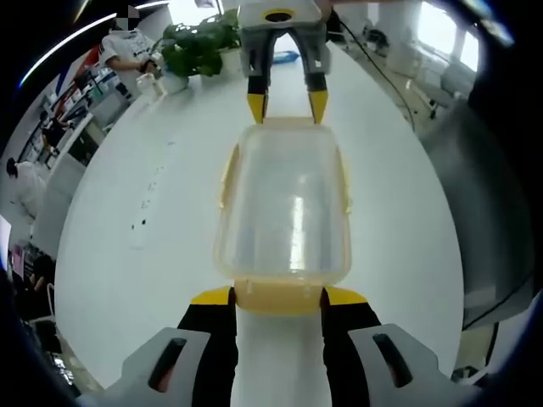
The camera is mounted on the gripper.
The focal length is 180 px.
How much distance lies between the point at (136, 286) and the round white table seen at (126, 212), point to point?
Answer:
approx. 17 centimeters
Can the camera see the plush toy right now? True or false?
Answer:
false
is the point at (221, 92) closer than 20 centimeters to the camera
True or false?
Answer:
false
